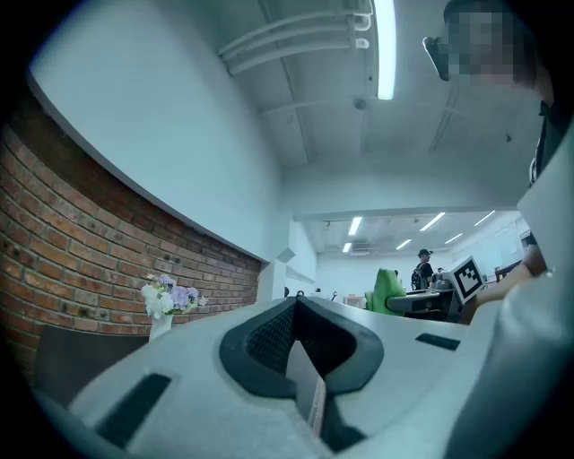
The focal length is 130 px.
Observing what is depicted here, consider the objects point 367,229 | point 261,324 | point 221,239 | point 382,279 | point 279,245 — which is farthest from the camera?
point 367,229

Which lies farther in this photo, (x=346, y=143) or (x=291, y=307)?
(x=346, y=143)

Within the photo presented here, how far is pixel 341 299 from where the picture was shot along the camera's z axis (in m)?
4.86

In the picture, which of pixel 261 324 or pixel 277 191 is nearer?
pixel 261 324

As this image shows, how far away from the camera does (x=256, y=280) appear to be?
152.6 cm

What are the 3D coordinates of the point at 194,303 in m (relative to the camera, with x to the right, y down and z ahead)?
(-0.350, 0.268, 0.396)

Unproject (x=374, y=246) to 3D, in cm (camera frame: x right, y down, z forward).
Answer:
(342.7, 70.4, 503.1)

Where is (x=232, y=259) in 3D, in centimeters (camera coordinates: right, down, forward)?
(-53.1, 27.3, 117.4)

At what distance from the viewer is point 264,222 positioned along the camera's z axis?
61.18 inches

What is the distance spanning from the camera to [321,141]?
1.96 meters

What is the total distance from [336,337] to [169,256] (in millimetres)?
917

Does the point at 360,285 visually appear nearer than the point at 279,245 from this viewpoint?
No

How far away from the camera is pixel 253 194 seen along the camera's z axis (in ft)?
4.43

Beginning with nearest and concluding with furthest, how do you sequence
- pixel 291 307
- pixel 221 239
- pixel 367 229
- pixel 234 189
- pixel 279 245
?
pixel 291 307, pixel 221 239, pixel 234 189, pixel 279 245, pixel 367 229

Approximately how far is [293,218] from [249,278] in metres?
1.06

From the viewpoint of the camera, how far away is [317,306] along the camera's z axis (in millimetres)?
90

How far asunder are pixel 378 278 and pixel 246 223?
1.13 metres

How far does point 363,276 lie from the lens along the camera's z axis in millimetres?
5021

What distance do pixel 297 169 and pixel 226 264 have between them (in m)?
1.94

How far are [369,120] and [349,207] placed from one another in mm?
1452

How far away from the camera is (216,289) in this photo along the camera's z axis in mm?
944

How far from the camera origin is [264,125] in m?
1.60

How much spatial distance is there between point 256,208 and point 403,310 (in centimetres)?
138.3
